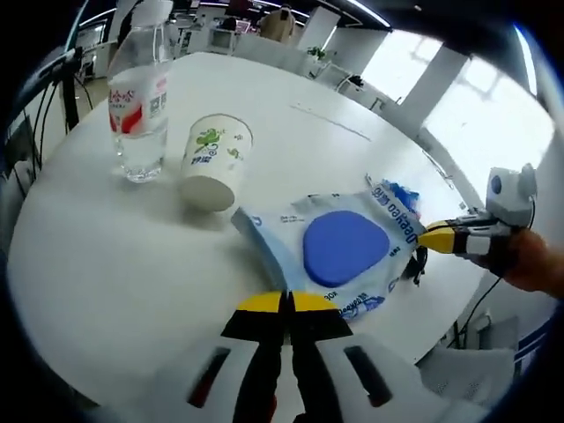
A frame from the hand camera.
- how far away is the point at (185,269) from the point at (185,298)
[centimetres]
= 2.4
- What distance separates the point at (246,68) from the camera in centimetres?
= 57.2
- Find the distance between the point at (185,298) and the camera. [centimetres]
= 11.5
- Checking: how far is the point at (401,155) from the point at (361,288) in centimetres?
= 68.4
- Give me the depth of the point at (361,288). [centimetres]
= 15.2
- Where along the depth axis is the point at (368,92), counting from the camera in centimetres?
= 285.3
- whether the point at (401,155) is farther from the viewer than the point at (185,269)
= yep
